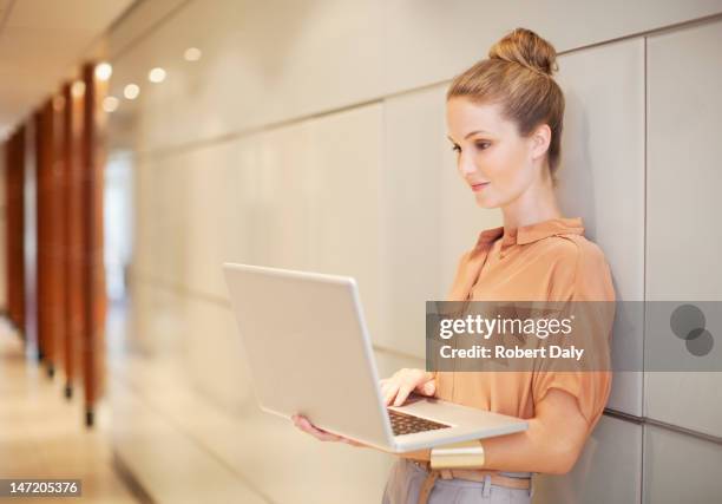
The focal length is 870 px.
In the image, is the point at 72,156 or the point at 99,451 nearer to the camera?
the point at 99,451

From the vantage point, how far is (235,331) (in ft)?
11.9

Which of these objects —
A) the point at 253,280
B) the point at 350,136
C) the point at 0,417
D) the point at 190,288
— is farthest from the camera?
the point at 0,417

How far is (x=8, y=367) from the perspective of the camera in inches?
368

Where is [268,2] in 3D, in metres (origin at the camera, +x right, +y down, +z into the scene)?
(-0.35, -0.93, 3.26)

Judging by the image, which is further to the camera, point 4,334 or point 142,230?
point 4,334

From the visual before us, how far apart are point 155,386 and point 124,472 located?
0.77m

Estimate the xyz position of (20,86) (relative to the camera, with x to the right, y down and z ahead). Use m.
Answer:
(-2.95, -1.43, 7.57)

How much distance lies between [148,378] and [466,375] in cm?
361

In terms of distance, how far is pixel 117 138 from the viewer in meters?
5.65

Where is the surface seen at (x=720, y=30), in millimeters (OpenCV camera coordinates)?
(594, -367, 1445)

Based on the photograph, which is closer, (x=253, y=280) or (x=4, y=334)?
(x=253, y=280)

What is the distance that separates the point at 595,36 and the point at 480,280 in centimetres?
53

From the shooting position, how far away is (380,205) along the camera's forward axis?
2.58 m

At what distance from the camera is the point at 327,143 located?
9.50ft

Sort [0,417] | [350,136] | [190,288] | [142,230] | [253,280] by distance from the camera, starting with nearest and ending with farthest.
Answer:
1. [253,280]
2. [350,136]
3. [190,288]
4. [142,230]
5. [0,417]

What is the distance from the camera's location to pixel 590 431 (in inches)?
63.7

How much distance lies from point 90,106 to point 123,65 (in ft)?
5.66

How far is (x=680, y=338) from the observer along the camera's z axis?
1.54 metres

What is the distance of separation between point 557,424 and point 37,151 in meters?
9.48

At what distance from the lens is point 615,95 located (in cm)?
165

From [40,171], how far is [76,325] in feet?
10.0

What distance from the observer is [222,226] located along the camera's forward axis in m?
3.84
